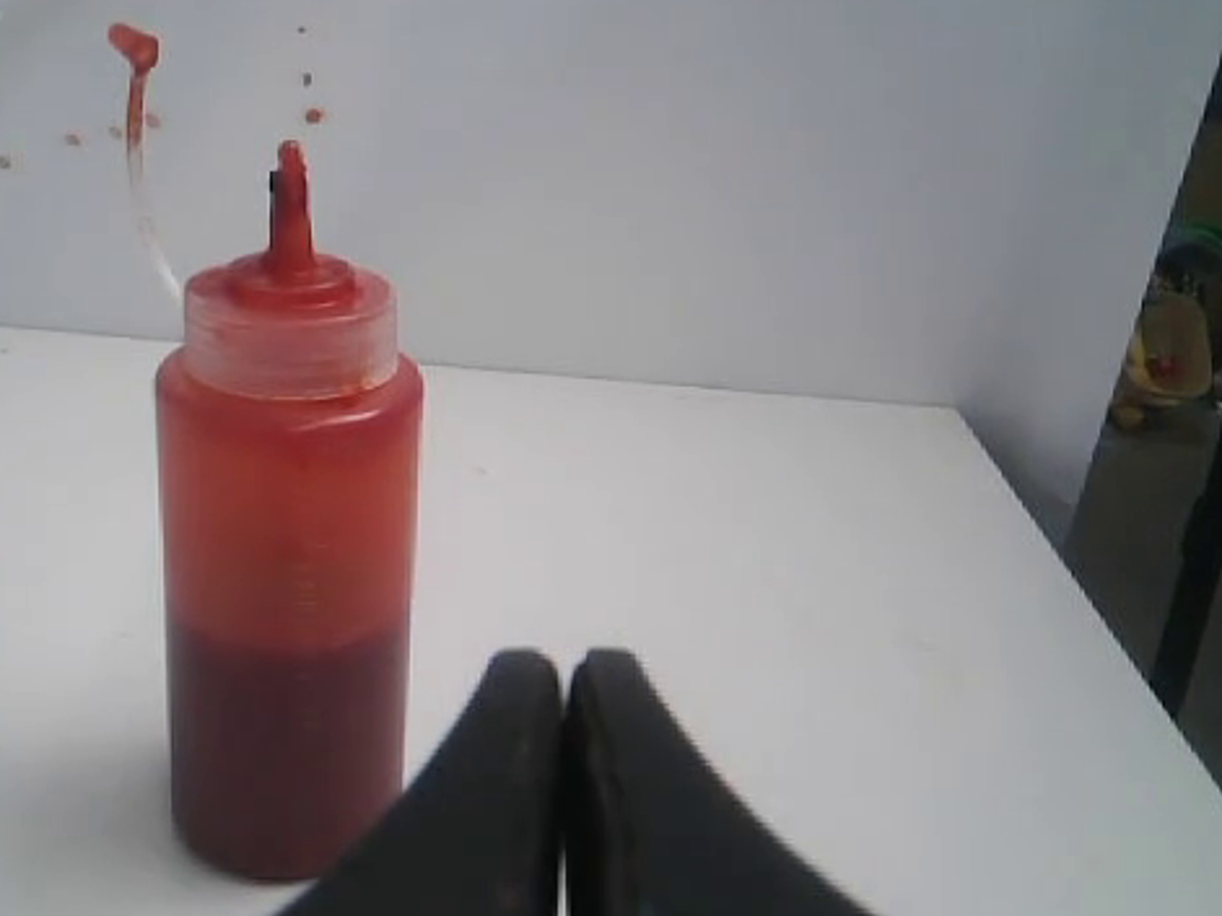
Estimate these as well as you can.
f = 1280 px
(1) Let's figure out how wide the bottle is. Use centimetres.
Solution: about 6.6 centimetres
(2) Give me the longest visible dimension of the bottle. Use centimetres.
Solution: about 20.9 centimetres
